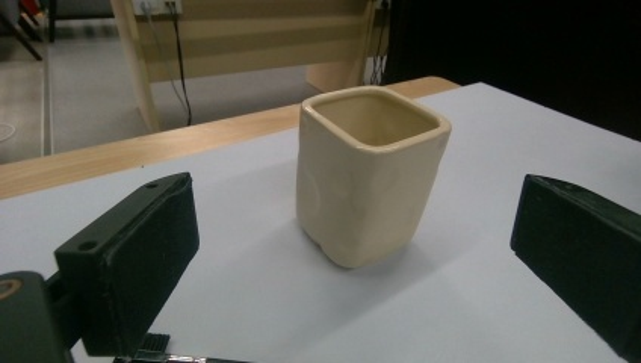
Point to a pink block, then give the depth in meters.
I can't tell, because I don't see any pink block.
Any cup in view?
Yes.
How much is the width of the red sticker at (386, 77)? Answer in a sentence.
I can't find the red sticker in this picture.
